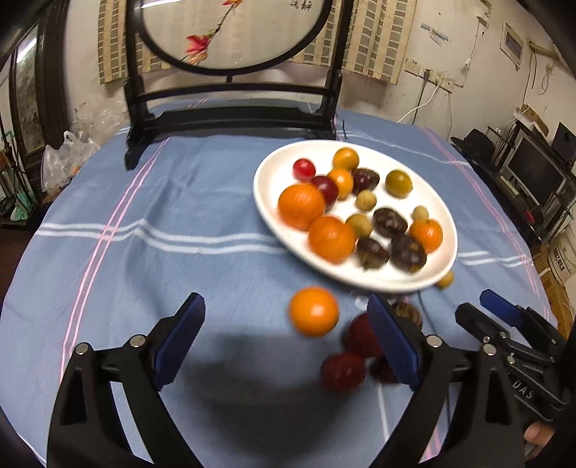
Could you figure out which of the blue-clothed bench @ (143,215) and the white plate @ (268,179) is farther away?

white plate

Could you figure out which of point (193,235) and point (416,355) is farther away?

point (193,235)

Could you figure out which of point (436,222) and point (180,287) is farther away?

point (436,222)

